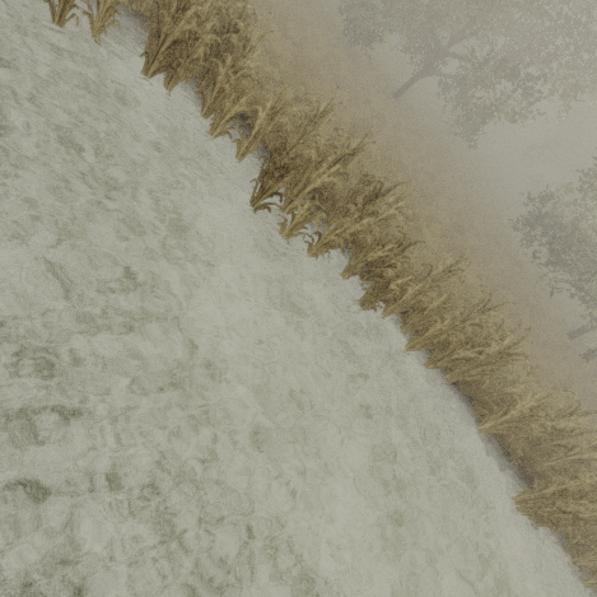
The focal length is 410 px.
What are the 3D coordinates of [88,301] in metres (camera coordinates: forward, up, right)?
(4.72, -0.05, -2.50)

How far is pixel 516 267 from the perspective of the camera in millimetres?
23003

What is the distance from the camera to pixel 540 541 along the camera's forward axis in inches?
339

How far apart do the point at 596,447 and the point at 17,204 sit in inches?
487

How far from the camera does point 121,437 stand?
13.4 feet

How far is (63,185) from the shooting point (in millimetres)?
5395

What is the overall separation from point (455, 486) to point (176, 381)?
5942 mm

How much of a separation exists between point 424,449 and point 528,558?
3.26 meters

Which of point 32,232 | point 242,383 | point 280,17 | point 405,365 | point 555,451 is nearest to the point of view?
point 32,232

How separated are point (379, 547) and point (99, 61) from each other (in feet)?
30.4

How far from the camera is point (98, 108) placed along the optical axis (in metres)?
6.74

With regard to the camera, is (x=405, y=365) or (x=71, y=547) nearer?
(x=71, y=547)

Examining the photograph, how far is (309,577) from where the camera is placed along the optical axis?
470 cm

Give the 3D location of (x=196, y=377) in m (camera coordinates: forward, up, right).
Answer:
(5.19, -1.05, -1.34)

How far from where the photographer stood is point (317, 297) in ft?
26.8

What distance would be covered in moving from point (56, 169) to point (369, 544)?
6.77 m

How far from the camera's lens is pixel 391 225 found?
36.5ft

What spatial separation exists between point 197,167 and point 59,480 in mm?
5922

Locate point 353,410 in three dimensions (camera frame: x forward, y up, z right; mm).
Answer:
(6999, -1982, 941)

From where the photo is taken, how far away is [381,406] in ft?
24.9

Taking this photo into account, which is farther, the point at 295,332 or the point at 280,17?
the point at 280,17

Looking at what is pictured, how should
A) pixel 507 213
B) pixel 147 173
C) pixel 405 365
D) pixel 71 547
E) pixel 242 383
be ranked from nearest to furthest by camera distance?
pixel 71 547
pixel 242 383
pixel 147 173
pixel 405 365
pixel 507 213

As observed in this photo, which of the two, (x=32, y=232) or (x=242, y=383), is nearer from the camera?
(x=32, y=232)
